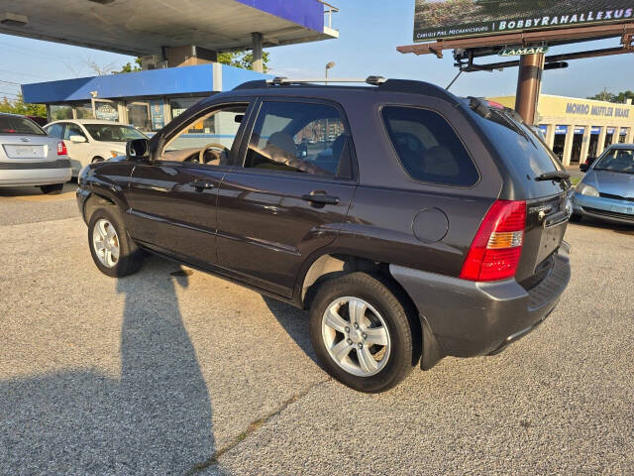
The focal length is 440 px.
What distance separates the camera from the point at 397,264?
2434mm

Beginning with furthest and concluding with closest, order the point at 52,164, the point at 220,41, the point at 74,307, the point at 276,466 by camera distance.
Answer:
the point at 220,41 → the point at 52,164 → the point at 74,307 → the point at 276,466

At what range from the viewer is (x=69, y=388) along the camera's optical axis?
2.63 m

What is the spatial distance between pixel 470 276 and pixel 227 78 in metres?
16.9

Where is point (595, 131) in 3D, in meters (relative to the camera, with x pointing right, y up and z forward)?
(24.51, 9.36, 38.28)

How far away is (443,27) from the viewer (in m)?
18.1

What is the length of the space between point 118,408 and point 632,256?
6.78 m

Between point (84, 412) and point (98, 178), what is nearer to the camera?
point (84, 412)

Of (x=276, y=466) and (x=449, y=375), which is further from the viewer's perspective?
(x=449, y=375)

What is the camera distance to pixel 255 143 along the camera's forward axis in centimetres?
323

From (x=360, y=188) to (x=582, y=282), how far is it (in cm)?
374

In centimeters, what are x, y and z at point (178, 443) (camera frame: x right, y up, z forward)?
(-70, -104, 221)

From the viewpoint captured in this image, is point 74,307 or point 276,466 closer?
point 276,466

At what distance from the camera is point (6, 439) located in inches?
85.5

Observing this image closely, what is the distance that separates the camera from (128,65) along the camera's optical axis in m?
41.0

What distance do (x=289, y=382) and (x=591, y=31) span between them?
55.0ft

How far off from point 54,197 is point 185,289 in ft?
22.7

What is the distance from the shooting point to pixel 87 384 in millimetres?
2676

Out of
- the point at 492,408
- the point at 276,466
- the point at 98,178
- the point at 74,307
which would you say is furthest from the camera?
the point at 98,178

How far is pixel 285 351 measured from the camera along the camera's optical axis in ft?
10.4

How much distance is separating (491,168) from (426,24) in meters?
19.0

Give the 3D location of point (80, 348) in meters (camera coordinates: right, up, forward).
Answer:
(-1.68, -0.79, 3.10)

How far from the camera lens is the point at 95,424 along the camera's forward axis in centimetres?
232
